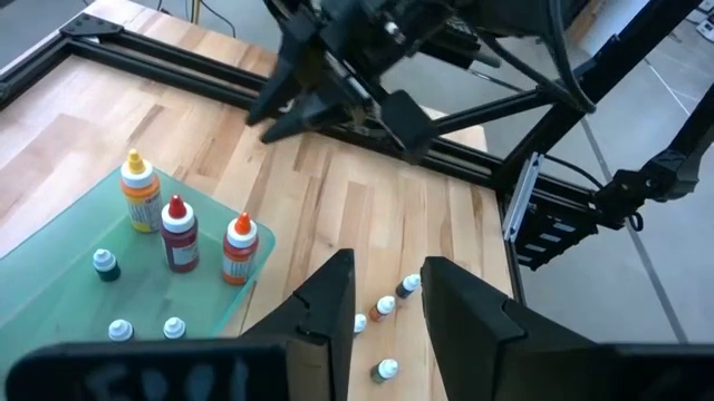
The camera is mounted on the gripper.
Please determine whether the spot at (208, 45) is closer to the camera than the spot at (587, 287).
Yep.

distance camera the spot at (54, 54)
It's roughly 50.0 cm from the lens.

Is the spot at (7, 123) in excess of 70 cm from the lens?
Nope.

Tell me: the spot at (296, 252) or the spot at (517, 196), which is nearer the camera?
The spot at (296, 252), it seems.

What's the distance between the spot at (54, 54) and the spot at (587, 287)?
Straight line: 217.7 cm.

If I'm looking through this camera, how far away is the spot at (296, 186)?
Maybe 52.4 cm.

